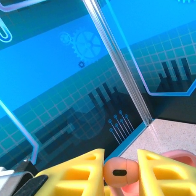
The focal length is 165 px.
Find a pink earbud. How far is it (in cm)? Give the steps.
Position in the image: (119, 173)
Edges: (108, 185), (133, 160)
Size in the image = √((133 - 108)² + (185 - 160)²) = 35 px
Physical size ≈ 1.7 cm
Distance = focal length × physical size / size in the image = 165 × 1.7 / 35 = 8.0 cm
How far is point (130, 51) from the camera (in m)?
0.747
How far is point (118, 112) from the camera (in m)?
0.828
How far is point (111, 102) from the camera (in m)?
0.804
